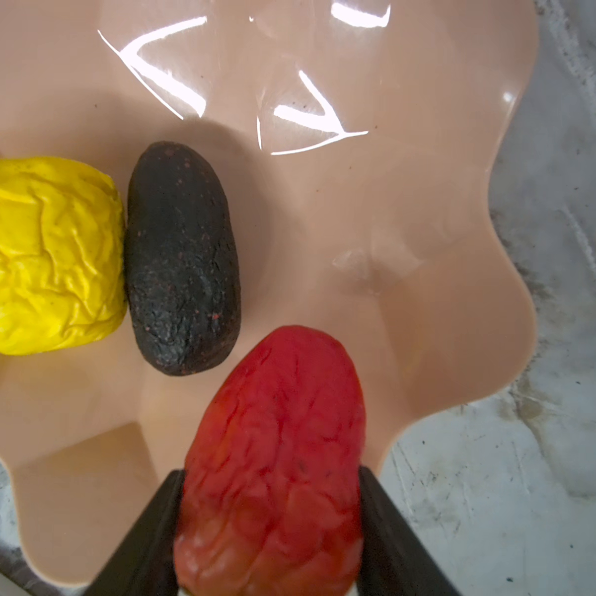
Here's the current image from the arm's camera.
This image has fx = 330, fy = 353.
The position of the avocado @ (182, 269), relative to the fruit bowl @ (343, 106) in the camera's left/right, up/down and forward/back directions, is 65 millimeters to the left, 67 millimeters down and 20 millimeters back.
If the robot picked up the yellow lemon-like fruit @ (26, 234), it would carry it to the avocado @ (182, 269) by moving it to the right in the frame.
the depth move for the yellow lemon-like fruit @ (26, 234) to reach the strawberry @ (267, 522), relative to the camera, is closer
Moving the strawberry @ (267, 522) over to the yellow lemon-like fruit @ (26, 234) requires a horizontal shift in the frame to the left.
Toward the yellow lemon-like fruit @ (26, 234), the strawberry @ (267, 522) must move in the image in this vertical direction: up.
